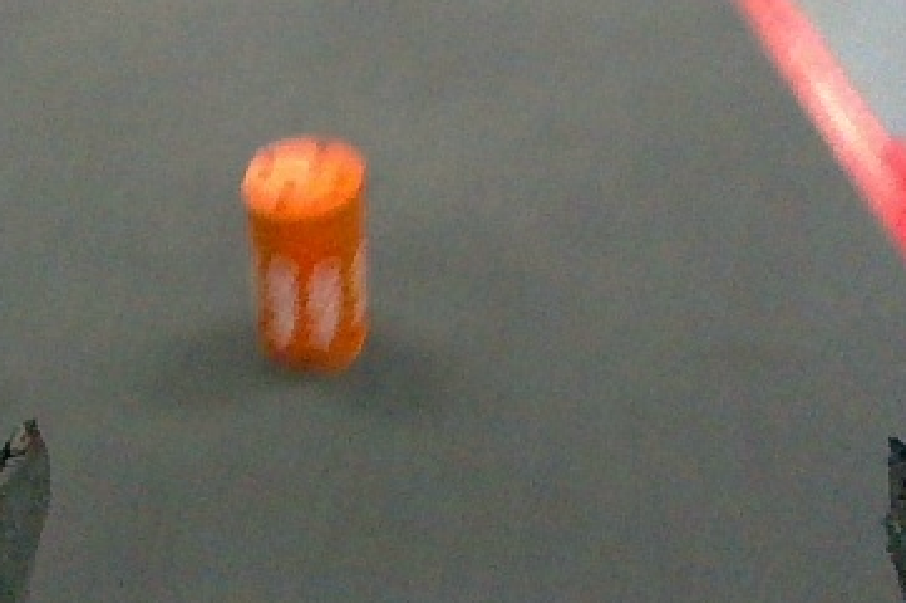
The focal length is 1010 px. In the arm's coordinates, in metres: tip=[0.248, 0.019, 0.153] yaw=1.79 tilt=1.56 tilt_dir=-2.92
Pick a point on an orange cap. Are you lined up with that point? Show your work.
Orange cap: at (304, 252)
Spot straight below the gripper: below the picture
Offset right in the picture: about -0.037 m
Offset up in the picture: about 0.222 m
Picture right, in the arm's axes = (cos(yaw), sin(yaw)) = (cos(1.79), sin(1.79)) = (-0.217, 0.976)
Picture up, in the arm's axes = (-sin(yaw), cos(yaw)) = (-0.976, -0.217)
Move = offset right * picture right + offset up * picture up = -0.037 * (-0.217, 0.976) + 0.222 * (-0.976, -0.217) = (-0.209, -0.084) m
Goal = tip + move = (0.248, 0.019) + (-0.209, -0.084) = (0.039, -0.065) m
Length of the move = sqrt((-0.209)^2 + (-0.084)^2) = 0.225 m
Lined up (within 0.02 m)? 0.225 >= 0.02, so no
